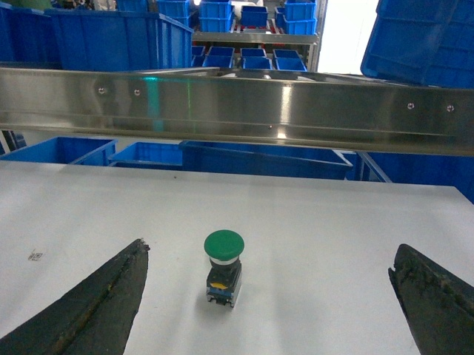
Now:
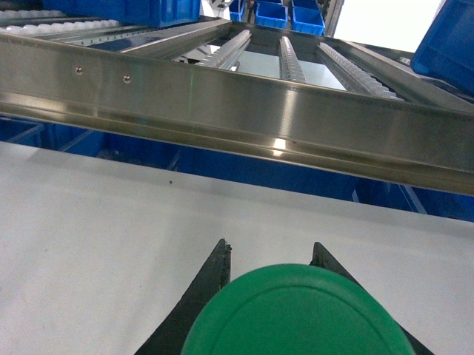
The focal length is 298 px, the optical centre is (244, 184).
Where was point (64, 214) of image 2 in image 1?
[90, 203]
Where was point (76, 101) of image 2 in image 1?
[99, 114]
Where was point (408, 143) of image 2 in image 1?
[355, 115]
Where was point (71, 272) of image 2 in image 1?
[100, 237]
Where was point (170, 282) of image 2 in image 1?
[179, 238]
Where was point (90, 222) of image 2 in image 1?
[112, 206]
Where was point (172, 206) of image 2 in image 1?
[177, 192]
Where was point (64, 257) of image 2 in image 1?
[94, 228]
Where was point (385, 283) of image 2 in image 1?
[357, 229]
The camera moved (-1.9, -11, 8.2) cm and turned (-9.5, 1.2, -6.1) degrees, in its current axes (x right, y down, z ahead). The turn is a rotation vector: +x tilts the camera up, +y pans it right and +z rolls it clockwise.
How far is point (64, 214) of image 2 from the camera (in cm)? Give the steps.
In image 1: (90, 203)
Lens distortion: small
Corrected for the turn = (90, 203) rotated by (9.5, -1.2, 6.1) degrees = (82, 136)
Disparity in y = 136 − 214 = -78 px
Pixels from centre = 136 − 184 = -48 px
Depth = (focal length × move down − pixels from centre × move ahead) ÷ disparity = (298 × (-11) − (-48) × 8.2) ÷ (-78) = (-3278 − (-393.6)) ÷ (-78) = -2884.4 ÷ (-78) = 37.0 cm
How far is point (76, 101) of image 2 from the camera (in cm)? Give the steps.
In image 1: (99, 114)
Lens distortion: small
Corrected for the turn = (99, 114) rotated by (9.5, -1.2, 6.1) degrees = (94, 41)
Disparity in y = 41 − 101 = -60 px
Pixels from centre = 41 − 184 = -143 px
Depth = (focal length × move down − pixels from centre × move ahead) ÷ disparity = (298 × (-11) − (-143) × 8.2) ÷ (-60) = (-3278 − (-1172.6)) ÷ (-60) = -2105.4 ÷ (-60) = 35.1 cm
